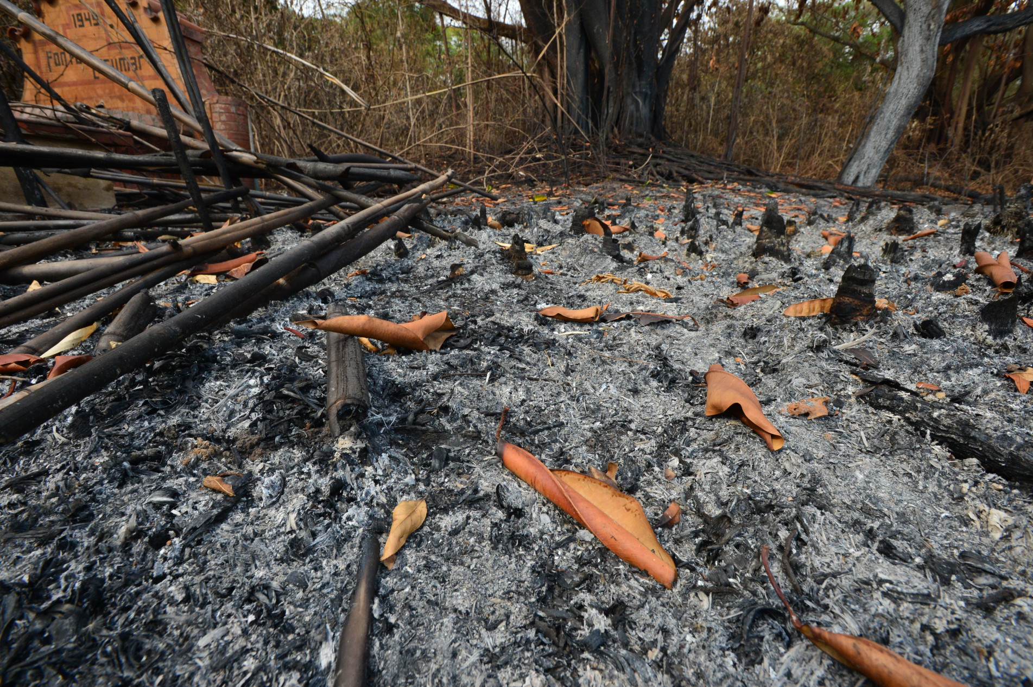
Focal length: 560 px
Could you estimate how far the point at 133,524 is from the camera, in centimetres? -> 37.8cm
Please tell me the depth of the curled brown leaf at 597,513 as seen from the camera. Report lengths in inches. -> 16.0in
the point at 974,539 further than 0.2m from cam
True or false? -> true
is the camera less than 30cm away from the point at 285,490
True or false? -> false
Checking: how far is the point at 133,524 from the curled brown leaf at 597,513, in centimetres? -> 31.9cm
